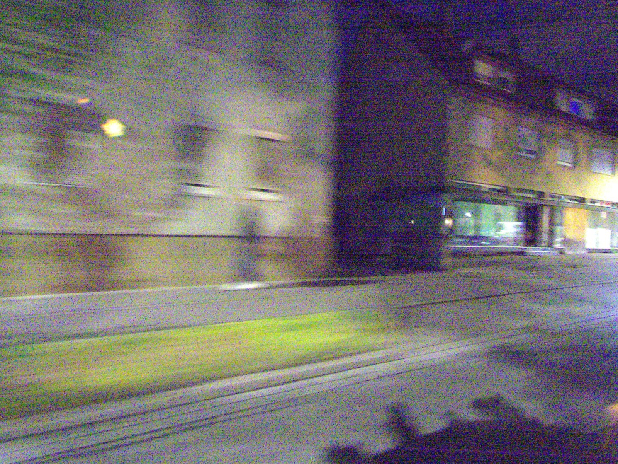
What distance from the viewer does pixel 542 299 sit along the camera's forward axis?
7.83 m

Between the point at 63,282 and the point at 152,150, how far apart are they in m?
2.84

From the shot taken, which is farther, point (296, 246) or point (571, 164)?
point (571, 164)

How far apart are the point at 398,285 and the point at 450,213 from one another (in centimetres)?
1141

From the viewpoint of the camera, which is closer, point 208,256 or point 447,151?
point 208,256

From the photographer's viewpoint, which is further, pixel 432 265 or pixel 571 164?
pixel 571 164

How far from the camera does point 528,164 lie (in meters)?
20.1

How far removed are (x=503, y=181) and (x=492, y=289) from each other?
12549 mm

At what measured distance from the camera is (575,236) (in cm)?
2171

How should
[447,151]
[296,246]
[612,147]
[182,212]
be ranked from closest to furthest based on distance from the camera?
[182,212] → [296,246] → [447,151] → [612,147]

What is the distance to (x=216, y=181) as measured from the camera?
27.3ft

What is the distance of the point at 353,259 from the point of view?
51.8 ft

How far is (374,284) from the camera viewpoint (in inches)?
340

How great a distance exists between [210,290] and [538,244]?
18.6m

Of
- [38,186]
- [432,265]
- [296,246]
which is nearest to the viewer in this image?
[38,186]

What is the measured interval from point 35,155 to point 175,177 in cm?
238

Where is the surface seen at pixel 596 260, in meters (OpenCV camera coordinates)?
(12.02, 1.14, 15.80)

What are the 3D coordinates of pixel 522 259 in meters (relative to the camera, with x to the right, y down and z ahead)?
(8.41, 1.05, 14.98)

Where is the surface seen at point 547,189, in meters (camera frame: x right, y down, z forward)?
(13.50, -2.31, 21.52)

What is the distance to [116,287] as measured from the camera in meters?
7.26

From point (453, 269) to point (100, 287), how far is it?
9.50 metres

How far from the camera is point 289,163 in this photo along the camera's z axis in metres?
9.18

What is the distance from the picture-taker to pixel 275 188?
9.09 m
